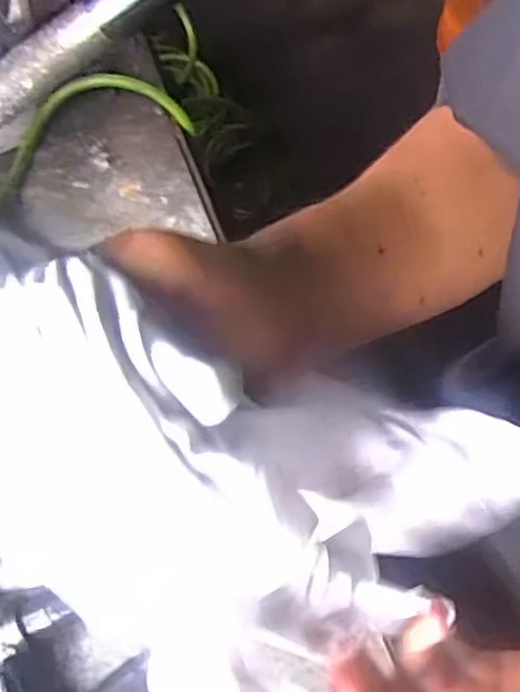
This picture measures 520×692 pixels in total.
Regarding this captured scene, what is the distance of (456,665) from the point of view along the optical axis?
0.28 m

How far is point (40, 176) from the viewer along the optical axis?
50.0 centimetres

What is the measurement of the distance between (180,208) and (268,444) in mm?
300

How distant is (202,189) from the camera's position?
0.48 m

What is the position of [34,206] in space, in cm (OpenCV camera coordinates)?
(-14.3, -9.1, 49.2)

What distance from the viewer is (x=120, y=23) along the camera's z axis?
329 mm

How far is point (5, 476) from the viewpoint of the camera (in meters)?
0.17

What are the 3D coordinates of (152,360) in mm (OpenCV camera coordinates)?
(-23, 4, 165)

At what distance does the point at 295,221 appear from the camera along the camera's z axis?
250 mm

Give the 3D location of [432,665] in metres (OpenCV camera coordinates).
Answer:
(0.078, 0.142, 0.285)

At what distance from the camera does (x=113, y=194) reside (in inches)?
19.18

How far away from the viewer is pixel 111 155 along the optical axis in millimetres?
494

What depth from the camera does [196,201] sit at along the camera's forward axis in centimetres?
47.3

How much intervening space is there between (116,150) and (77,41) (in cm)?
16.5
